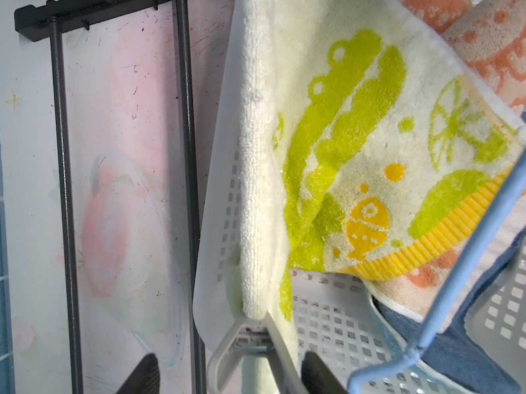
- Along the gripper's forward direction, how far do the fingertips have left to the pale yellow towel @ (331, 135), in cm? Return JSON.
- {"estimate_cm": 13.3}
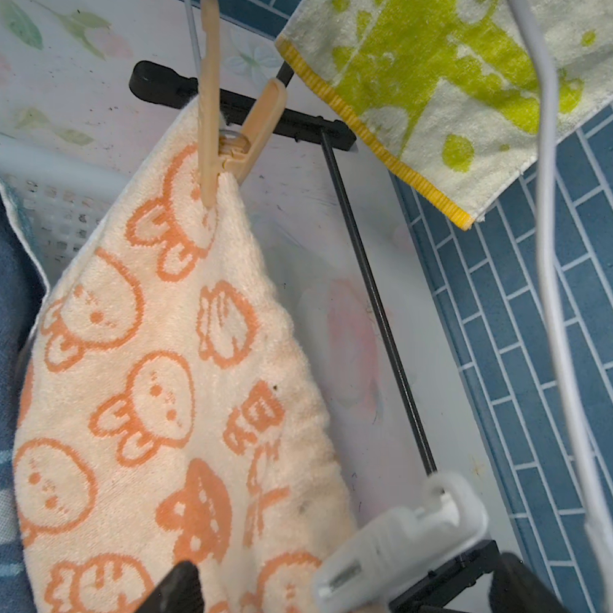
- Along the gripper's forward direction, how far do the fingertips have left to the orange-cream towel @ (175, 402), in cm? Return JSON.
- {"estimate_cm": 12.1}
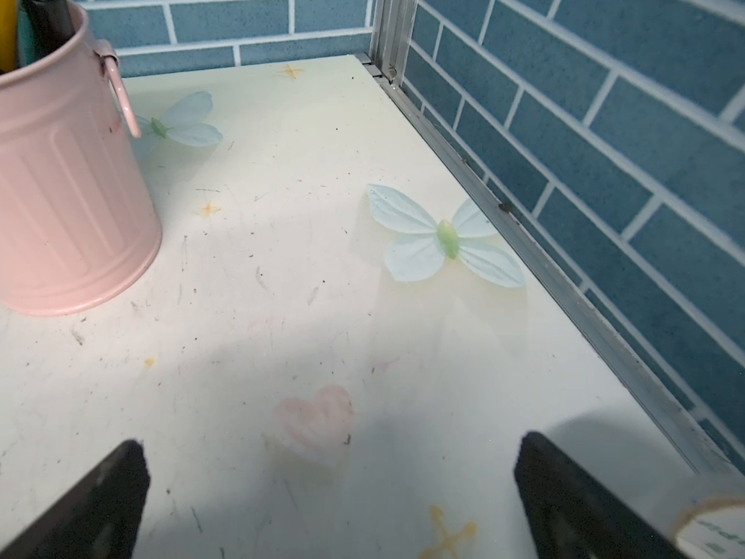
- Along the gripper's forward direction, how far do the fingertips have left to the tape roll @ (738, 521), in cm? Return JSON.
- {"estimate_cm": 1.4}
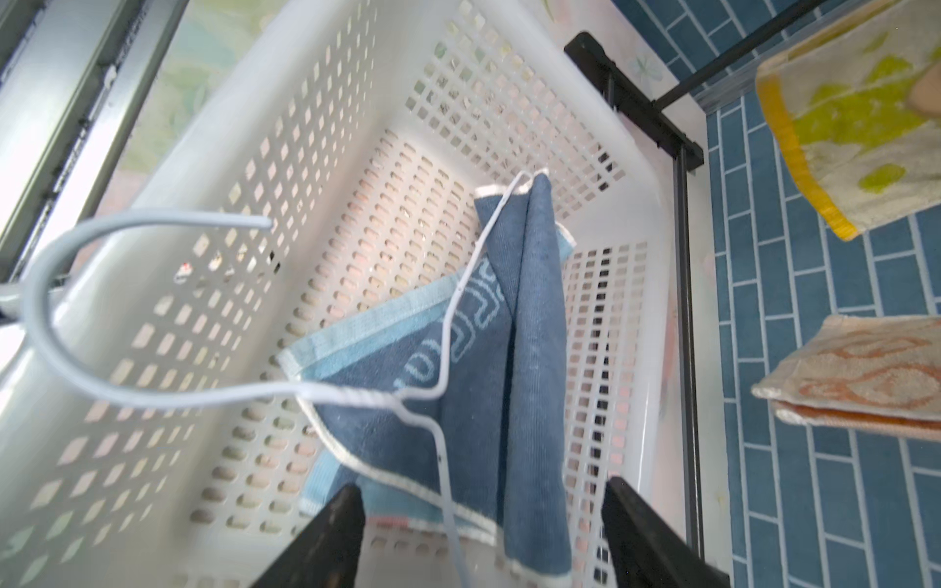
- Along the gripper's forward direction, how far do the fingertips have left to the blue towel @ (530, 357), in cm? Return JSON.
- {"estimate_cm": 12.0}
